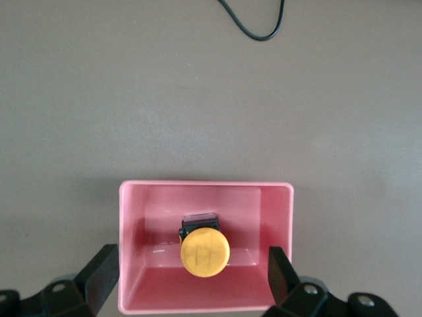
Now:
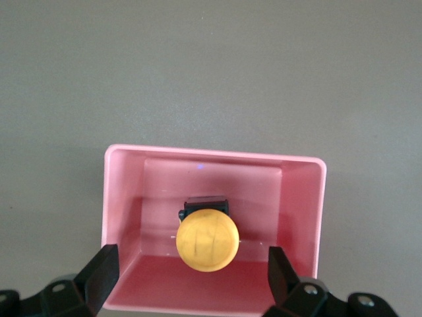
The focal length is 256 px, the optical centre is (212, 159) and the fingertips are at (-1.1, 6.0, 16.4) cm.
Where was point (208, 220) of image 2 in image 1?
[205, 236]
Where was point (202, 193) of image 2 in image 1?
[195, 211]
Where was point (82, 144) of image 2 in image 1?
[89, 175]
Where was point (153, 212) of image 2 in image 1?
[155, 230]
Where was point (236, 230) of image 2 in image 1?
[227, 243]
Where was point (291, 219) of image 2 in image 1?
[270, 229]
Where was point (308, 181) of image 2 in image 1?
[280, 200]
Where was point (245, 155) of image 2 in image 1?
[230, 183]
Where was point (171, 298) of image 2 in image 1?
[177, 301]
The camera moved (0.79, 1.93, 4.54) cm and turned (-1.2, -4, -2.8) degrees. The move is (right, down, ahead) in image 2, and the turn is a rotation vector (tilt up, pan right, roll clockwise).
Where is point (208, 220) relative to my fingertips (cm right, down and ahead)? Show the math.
In image 1: (205, 236)
Lens distortion: small
With the camera's turn undone = (205, 236) rotated by (1.2, 4, 2.8) degrees = (219, 230)
Parallax in x = 219 − 208 = 11 px
Pixels from centre = 219 − 212 = 7 px
Depth = (focal length × move right − pixels from centre × move ahead) / parallax = (256 × 0.79 − 7 × 4.54) / 11 = (202.24 − 31.78) / 11 = 170.46 / 11 = 15.5 cm
Right of the camera = (x − centre x) × depth / focal length = (208 − 212) × 15.5 / 256 = -0.2 cm
Down from the camera = (y − centre y) × depth / focal length = (220 − 159) × 15.5 / 256 = 3.7 cm
From the fingertips = (right, down, depth) − fingertips = (-0.2, 3.7, 15.5) − (-1.1, 6.0, 16.4) = (0.9, -2.3, -0.9) cm
Would closing now pinch that exact spot? no
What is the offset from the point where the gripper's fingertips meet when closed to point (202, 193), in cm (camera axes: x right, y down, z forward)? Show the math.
In image 1: (195, 211)
Lens distortion: small
With the camera's turn undone = (195, 211) rotated by (1.2, 4, 2.8) degrees = (211, 205)
Parallax in y = 205 − 193 = 12 px
Pixels from centre = 205 − 159 = 46 px
Depth = (focal length × move down − pixels from centre × move ahead) / parallax = (256 × 1.93 − 46 × 4.54) / 12 = (494.08 − 208.84) / 12 = 285.24 / 12 = 23.8 cm
Right of the camera = (x − centre x) × depth / focal length = (202 − 212) × 23.8 / 256 = -0.9 cm
Down from the camera = (y − centre y) × depth / focal length = (193 − 159) × 23.8 / 256 = 3.2 cm
From the fingertips = (right, down, depth) − fingertips = (-0.9, 3.2, 23.8) − (-1.1, 6.0, 16.4) = (0.2, -2.8, 7.4) cm
Would closing now pinch that exact spot? no
